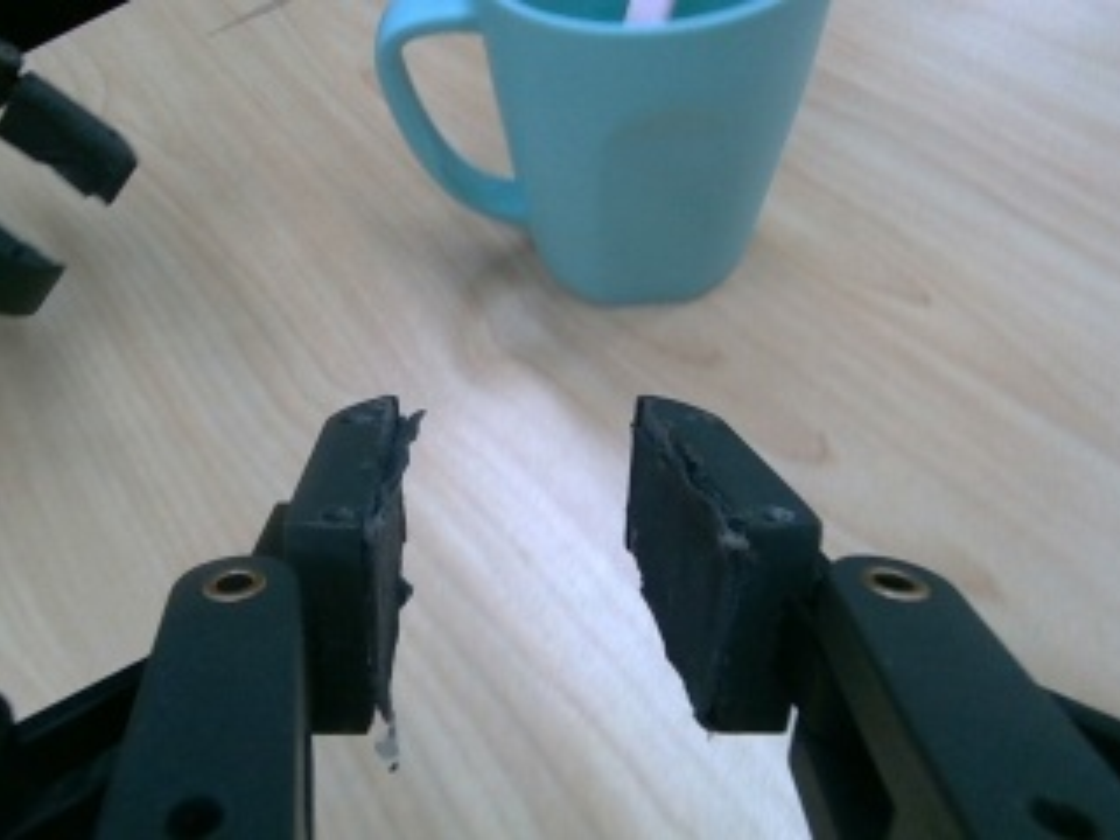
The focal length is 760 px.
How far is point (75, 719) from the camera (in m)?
0.062
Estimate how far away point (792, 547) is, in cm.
7.3
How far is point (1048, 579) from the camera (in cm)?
18.3
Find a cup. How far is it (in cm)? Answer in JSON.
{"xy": [645, 106], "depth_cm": 17.9}
